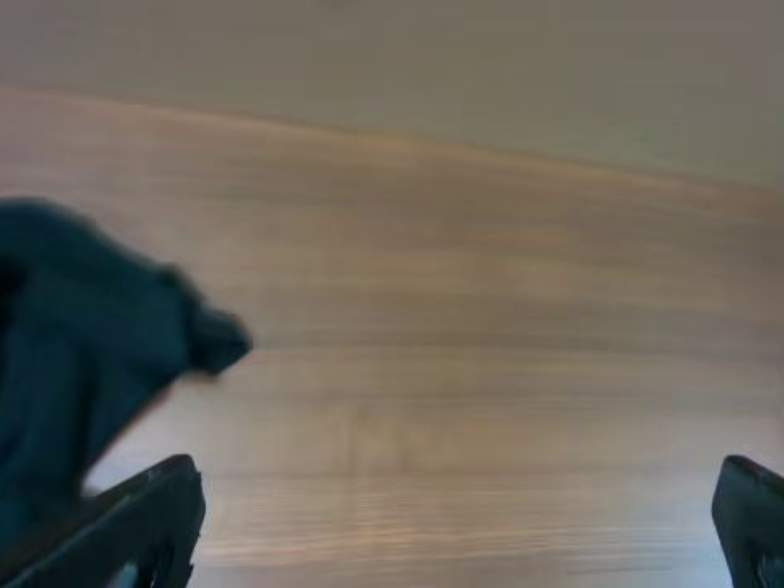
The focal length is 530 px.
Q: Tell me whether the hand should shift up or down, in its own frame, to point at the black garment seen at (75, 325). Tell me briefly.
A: The gripper should go down.
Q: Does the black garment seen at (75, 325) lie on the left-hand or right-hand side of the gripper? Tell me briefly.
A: Left, no doubt.
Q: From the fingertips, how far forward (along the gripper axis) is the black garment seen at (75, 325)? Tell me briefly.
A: Something like 8.4 in.
